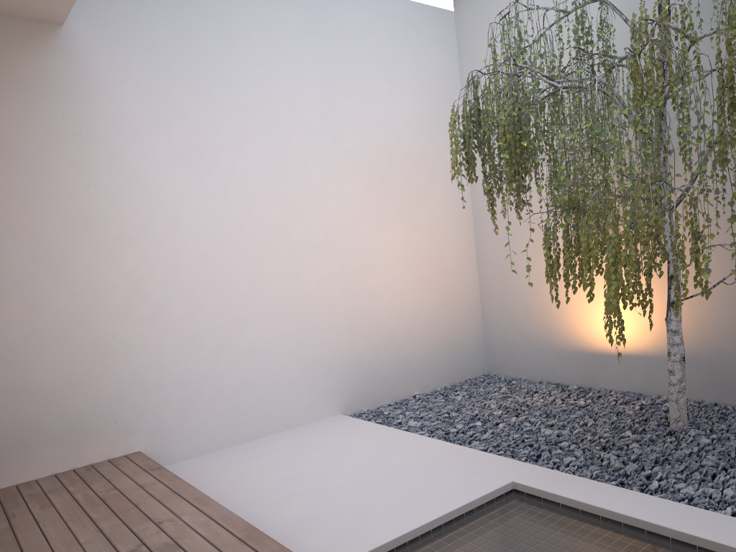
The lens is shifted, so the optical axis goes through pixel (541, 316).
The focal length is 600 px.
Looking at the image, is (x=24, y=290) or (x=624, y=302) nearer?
(x=624, y=302)

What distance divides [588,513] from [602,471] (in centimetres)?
45

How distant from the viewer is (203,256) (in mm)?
3877

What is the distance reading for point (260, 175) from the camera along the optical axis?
412 centimetres

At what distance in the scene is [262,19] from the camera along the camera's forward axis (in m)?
4.10

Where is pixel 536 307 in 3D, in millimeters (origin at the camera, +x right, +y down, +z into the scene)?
(-15, -75, 5077)

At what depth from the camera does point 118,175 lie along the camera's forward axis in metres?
3.54

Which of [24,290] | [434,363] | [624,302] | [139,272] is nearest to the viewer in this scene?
[624,302]

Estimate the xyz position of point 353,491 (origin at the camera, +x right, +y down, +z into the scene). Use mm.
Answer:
(-915, 883, 3046)

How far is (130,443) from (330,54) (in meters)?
2.95

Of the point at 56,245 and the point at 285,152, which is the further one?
the point at 285,152

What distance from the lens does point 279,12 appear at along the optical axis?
13.7ft

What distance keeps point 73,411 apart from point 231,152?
1.81m

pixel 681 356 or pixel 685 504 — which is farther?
pixel 681 356

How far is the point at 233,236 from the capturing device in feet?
13.1

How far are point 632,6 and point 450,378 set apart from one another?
10.6 ft

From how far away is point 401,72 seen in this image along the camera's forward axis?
16.0 feet

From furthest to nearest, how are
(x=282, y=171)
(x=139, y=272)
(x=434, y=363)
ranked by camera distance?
(x=434, y=363)
(x=282, y=171)
(x=139, y=272)

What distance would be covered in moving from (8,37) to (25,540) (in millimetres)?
2581

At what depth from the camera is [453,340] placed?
5.36 m

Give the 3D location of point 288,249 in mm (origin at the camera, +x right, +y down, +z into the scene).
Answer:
(-1774, -475, 4274)

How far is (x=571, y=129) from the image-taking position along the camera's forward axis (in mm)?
2758

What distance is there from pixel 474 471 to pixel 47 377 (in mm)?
2432
